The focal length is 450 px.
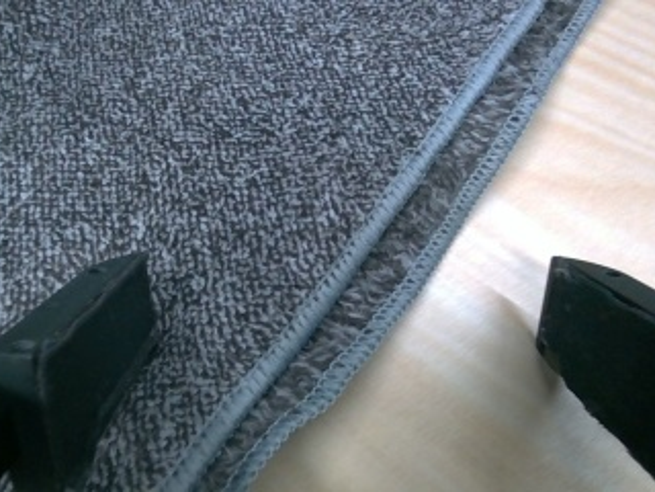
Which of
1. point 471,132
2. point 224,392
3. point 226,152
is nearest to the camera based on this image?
point 224,392

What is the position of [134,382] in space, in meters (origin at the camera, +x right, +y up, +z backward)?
(-0.035, -0.024, -0.078)

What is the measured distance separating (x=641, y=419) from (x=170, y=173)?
0.10m

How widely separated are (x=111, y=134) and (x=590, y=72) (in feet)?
0.44

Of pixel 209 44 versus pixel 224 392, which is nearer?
pixel 224 392

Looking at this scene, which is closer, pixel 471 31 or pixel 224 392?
pixel 224 392

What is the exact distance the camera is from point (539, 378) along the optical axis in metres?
0.10

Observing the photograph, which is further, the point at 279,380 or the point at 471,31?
the point at 471,31

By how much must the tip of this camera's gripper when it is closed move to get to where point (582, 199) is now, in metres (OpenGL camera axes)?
(0.063, 0.018, -0.005)

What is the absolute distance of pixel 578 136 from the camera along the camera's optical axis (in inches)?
4.95

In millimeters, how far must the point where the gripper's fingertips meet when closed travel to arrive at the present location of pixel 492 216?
41

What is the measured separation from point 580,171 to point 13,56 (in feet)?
0.49

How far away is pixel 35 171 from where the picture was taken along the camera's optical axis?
3.68 inches

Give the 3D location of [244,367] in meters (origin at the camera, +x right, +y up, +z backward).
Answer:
(-0.015, -0.022, -0.081)

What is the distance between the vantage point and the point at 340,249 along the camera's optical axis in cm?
9.2

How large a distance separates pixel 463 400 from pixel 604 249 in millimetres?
53

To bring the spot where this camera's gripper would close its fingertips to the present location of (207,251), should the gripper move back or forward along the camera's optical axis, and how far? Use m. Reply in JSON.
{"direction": "back", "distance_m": 0.023}

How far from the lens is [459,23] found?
0.13 metres

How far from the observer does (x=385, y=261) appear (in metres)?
0.10

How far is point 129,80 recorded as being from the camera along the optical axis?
0.345 ft

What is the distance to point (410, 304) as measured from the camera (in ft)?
0.34

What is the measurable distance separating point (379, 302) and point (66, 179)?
0.07 metres

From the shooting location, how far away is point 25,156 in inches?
3.73

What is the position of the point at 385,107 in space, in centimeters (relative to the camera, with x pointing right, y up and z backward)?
(1.5, 3.5, -11.5)

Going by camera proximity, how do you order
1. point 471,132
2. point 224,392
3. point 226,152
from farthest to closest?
point 471,132
point 226,152
point 224,392

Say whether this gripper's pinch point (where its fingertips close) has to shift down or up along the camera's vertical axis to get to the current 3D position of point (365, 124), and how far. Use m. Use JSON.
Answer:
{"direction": "up", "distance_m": 0.035}

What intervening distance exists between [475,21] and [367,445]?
0.12 metres
